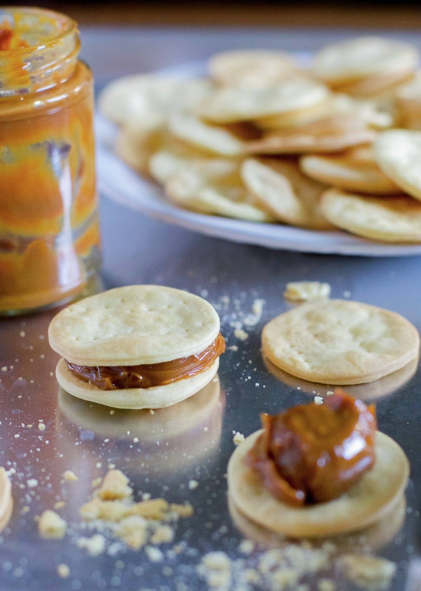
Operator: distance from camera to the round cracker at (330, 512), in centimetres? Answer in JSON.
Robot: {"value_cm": 33.5}
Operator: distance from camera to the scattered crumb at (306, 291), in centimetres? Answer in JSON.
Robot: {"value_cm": 45.8}
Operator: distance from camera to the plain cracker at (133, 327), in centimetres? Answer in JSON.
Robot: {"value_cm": 39.1}
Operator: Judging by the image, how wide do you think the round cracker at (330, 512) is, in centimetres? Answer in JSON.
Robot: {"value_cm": 5.4}
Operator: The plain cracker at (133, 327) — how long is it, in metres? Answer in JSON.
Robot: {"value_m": 0.062}
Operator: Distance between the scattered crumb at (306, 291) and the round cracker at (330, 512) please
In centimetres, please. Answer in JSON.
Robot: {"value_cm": 14.1}
